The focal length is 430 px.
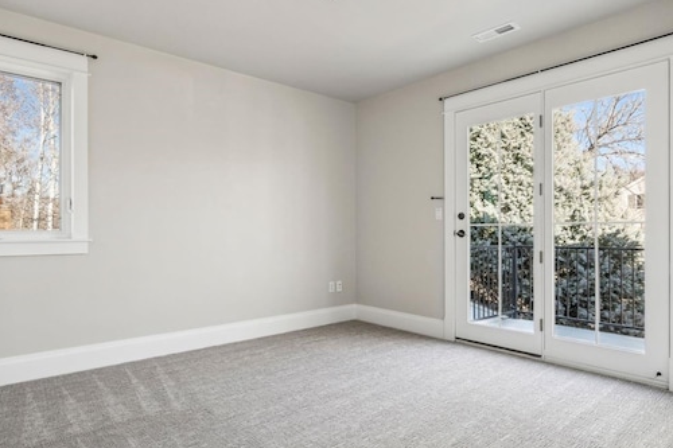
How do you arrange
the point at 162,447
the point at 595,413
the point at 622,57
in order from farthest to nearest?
1. the point at 622,57
2. the point at 595,413
3. the point at 162,447

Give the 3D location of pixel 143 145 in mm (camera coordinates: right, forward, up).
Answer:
(-1613, 3538, 649)

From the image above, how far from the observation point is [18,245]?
9.62 ft

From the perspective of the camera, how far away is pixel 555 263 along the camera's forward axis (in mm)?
3434

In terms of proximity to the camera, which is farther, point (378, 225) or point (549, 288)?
point (378, 225)

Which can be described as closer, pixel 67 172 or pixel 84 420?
pixel 84 420

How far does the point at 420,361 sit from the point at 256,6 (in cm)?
290

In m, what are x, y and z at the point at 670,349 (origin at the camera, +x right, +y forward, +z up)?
(2.18, 2.89, -0.82)

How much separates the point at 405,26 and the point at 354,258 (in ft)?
8.86

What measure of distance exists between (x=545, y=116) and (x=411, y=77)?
4.53ft

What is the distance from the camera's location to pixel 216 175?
13.1 feet

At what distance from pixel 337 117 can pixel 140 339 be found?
3.16m

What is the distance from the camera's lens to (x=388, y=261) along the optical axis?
4782 millimetres

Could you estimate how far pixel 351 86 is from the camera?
462 centimetres

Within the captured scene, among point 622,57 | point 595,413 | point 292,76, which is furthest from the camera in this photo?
point 292,76

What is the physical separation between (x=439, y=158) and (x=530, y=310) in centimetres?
163

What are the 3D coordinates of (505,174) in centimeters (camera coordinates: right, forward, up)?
(145, 379, 43)

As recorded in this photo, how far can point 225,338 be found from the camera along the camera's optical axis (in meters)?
3.96

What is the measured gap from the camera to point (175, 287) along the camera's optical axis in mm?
3700

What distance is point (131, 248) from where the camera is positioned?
3.46 metres

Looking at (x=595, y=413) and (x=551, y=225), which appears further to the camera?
(x=551, y=225)

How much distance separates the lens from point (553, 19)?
10.5 feet

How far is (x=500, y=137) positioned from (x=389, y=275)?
5.95 feet
